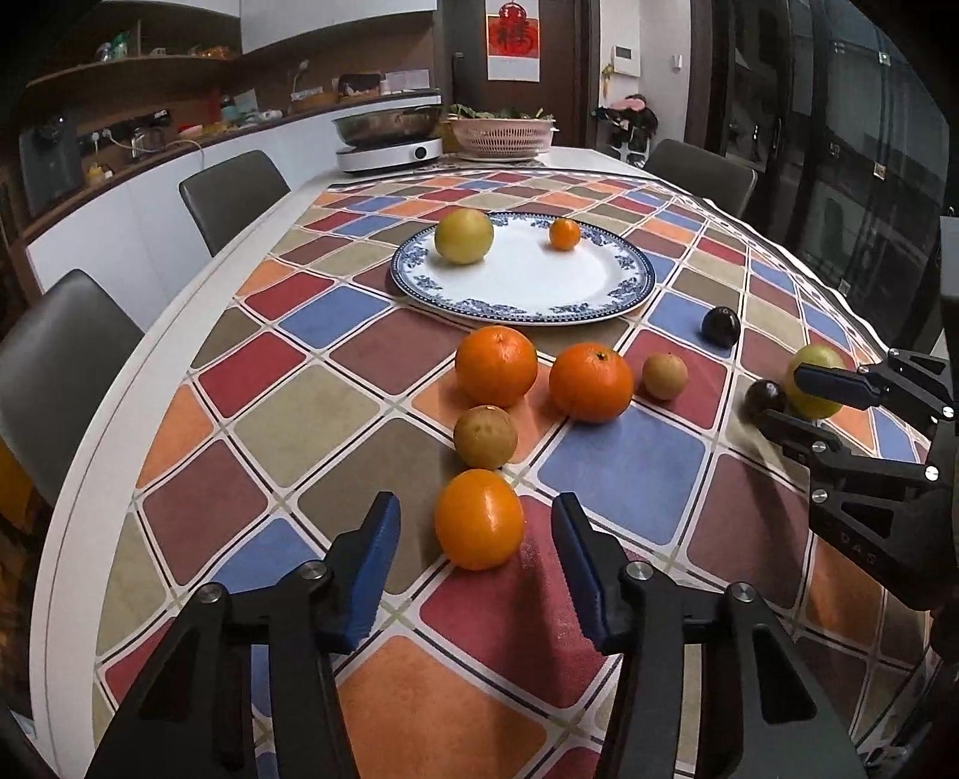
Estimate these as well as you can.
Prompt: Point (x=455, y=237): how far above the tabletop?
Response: About 3.2 centimeters

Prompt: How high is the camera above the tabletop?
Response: About 13.7 centimeters

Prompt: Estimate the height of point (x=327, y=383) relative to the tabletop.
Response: About 0.0 centimeters

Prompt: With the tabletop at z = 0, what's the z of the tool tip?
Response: About 1.8 centimeters

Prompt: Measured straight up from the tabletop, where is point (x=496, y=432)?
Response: About 2.2 centimeters

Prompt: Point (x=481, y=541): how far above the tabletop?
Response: About 2.3 centimeters

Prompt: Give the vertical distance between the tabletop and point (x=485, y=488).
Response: About 2.7 centimeters

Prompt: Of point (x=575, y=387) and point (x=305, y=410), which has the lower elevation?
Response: Point (x=305, y=410)

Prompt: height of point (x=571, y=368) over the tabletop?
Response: About 2.8 centimeters

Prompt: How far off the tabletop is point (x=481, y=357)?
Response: About 3.0 centimeters

